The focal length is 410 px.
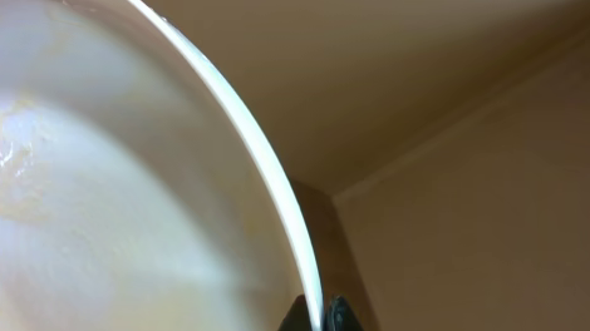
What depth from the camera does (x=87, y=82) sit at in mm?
123

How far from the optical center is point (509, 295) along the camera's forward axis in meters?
0.663

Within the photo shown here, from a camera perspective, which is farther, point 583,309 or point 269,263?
point 583,309

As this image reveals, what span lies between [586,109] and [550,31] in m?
0.148

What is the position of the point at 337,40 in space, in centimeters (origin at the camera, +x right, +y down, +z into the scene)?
(6.0, -17.6, 57.1)

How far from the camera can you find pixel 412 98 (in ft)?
2.373

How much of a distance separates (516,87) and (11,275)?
811 millimetres

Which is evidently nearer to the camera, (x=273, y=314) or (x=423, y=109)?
(x=273, y=314)

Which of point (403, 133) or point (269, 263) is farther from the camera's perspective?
point (403, 133)

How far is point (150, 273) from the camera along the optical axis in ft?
0.425

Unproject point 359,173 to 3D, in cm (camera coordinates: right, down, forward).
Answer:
(14.2, 1.8, 88.5)

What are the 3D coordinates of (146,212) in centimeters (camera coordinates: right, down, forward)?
(-4.5, 1.4, 12.7)

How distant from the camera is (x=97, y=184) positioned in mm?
130

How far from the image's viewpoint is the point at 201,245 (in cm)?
12.1

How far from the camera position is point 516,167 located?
0.707 metres

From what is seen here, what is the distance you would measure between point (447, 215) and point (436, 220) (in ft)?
0.078

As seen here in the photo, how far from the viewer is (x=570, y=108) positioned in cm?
67.7

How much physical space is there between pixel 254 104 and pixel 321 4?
19.0 centimetres

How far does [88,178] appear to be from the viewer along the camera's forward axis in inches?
5.16

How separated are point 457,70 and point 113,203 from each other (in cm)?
67.8

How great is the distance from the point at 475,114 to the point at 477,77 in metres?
0.085

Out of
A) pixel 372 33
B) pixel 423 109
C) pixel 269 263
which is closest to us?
pixel 269 263

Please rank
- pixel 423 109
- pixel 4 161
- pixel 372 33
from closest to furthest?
pixel 4 161
pixel 372 33
pixel 423 109
